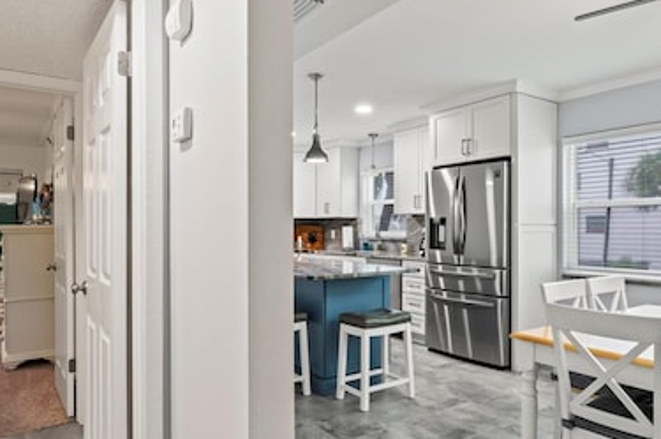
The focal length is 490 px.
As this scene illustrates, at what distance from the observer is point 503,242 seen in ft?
13.7

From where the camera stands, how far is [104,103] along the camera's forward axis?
6.66ft

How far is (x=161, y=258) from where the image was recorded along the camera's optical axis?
1704 mm

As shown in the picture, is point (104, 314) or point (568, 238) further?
point (568, 238)

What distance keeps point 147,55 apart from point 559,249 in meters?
3.89

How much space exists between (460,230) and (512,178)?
65cm

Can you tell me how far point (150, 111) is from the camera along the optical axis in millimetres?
1744

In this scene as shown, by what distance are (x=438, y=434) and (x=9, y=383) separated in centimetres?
329

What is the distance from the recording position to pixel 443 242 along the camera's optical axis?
467 cm

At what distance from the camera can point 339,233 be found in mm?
7407

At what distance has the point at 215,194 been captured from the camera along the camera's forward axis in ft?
4.34

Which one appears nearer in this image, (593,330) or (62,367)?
(593,330)

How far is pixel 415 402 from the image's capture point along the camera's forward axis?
3397mm

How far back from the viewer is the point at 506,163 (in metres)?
4.20

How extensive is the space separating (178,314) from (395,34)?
238 centimetres

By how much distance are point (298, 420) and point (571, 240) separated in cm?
289

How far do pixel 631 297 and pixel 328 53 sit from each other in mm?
3040

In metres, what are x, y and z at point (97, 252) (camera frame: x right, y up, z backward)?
(-0.99, -0.15, -2.12)

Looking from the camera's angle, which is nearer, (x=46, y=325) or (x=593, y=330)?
(x=593, y=330)

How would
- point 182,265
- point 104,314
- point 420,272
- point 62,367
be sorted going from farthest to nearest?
point 420,272
point 62,367
point 104,314
point 182,265

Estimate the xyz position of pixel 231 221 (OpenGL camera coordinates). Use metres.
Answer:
(-0.24, -0.01, -1.23)

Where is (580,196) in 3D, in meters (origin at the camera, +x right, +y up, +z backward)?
(2.22, 0.20, -4.30)

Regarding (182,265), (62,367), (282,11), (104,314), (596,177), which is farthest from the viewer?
(596,177)
